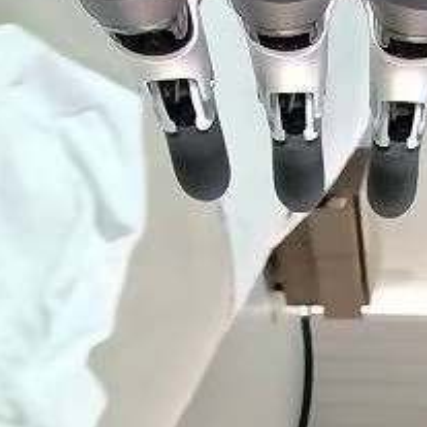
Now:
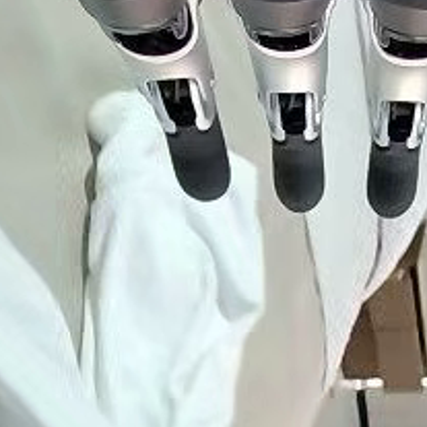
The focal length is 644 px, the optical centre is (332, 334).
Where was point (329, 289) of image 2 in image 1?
[236, 219]
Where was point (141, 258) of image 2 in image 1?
[10, 184]
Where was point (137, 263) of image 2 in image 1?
[6, 188]
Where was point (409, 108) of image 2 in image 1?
on the gripper
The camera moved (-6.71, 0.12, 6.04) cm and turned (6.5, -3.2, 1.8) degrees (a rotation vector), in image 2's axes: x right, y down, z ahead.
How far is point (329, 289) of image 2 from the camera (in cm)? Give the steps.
Same point in image 1: (236, 219)
Lens distortion: small
Without the rotation = (236, 219) rotated by (-6.5, 3.2, -1.8) degrees = (271, 296)
Parallax in x = 271 - 329 = -58 px
Pixels from centre = 271 - 332 = -61 px
Depth = (focal length · move right - pixels from centre · move ahead) / parallax = (644 · (-6.71) - (-61) · 6.04) / (-58) = (-4321.24 - (-368.44)) / (-58) = -3952.8 / (-58) = 68.2 cm
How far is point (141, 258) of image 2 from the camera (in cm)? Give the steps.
Same point in image 1: (10, 184)
Lens distortion: small
Without the rotation = (10, 184) rotated by (-6.5, 3.2, -1.8) degrees = (56, 271)
Parallax in x = 56 - 141 = -85 px
Pixels from centre = 56 - 332 = -276 px
Depth = (focal length · move right - pixels from centre · move ahead) / parallax = (644 · (-6.71) - (-276) · 6.04) / (-85) = (-4321.24 - (-1667.04)) / (-85) = -2654.2 / (-85) = 31.2 cm
